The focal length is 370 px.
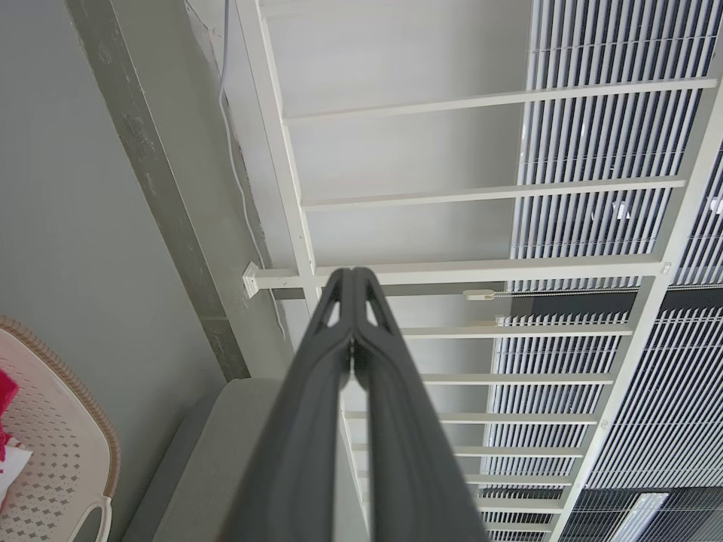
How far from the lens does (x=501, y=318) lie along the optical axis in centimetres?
107.4

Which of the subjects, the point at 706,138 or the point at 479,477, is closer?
the point at 706,138

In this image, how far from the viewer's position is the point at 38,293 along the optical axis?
0.459 meters

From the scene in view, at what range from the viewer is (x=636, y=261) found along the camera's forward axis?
2.800ft

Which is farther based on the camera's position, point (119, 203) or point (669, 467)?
point (669, 467)

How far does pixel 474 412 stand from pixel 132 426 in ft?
3.546

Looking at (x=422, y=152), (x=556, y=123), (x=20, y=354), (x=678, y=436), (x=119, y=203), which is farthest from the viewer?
(x=678, y=436)

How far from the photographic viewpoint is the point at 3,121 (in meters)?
0.414

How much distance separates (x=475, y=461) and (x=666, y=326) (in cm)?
78.5

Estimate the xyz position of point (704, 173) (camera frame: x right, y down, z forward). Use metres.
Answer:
(0.663, -0.188, 0.717)

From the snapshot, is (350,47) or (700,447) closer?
(350,47)

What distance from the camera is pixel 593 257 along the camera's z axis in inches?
35.23

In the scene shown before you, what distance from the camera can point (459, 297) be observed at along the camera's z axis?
1.143 m

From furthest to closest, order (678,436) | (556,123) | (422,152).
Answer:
1. (678,436)
2. (422,152)
3. (556,123)

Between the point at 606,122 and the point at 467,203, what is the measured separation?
37.9cm

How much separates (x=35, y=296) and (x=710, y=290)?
4.869ft

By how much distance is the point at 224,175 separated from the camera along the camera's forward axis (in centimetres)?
85.7

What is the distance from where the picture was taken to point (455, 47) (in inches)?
33.26

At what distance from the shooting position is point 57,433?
39.7 centimetres

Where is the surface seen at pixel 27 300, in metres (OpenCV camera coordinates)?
(-0.435, 0.040, 0.443)

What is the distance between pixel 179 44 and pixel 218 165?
0.250 metres

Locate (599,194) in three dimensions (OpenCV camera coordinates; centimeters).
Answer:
(54.6, -17.6, 86.1)

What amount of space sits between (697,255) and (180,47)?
52.13 inches
